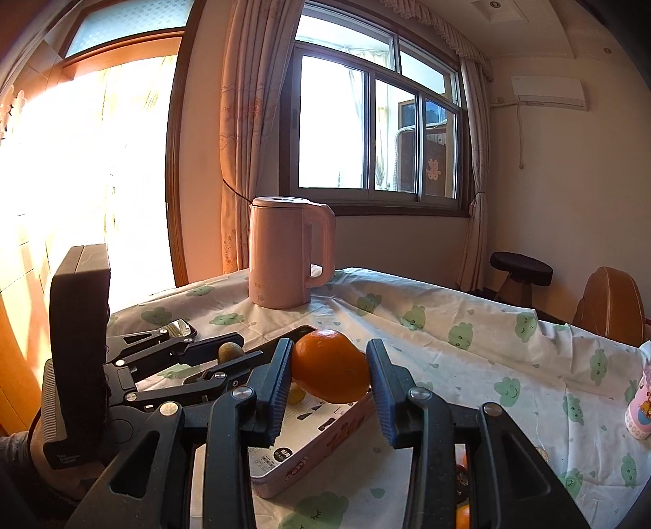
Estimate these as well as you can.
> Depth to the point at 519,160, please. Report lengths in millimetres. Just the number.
1662
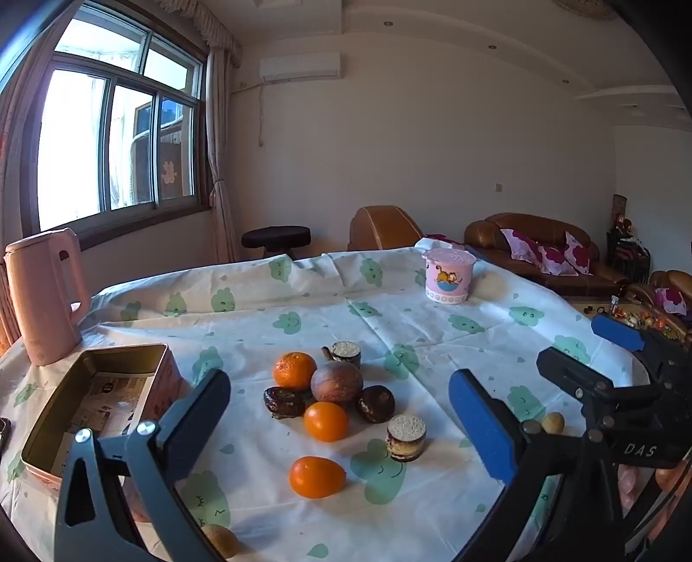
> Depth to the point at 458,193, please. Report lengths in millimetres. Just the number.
2373
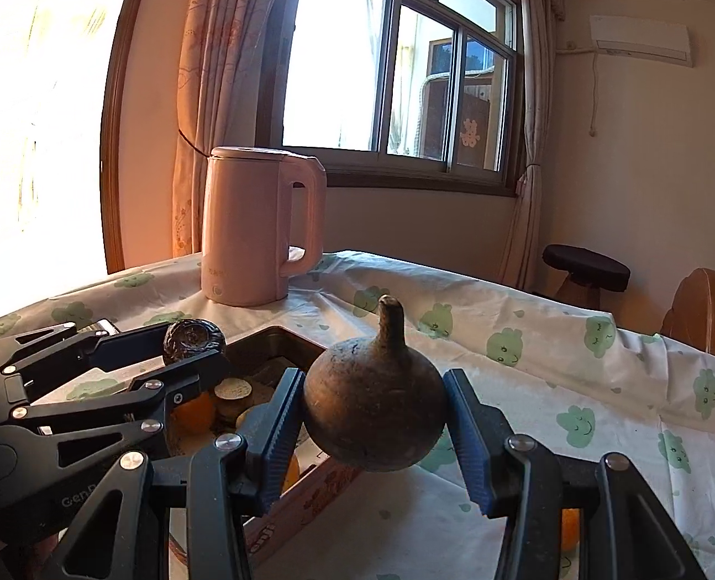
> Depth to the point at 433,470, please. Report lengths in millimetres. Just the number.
223
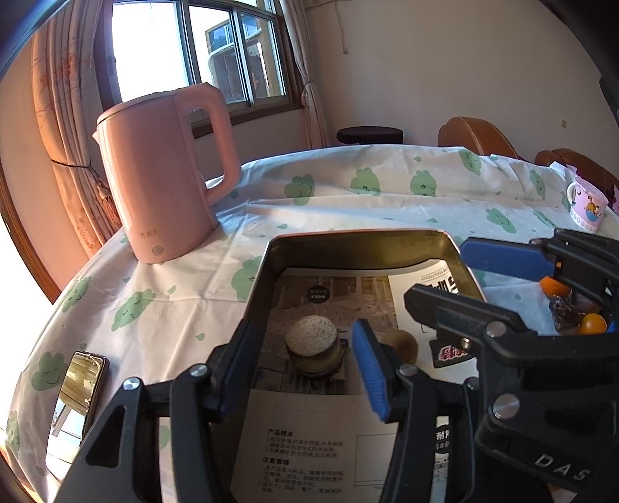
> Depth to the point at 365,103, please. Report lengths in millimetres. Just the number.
1913
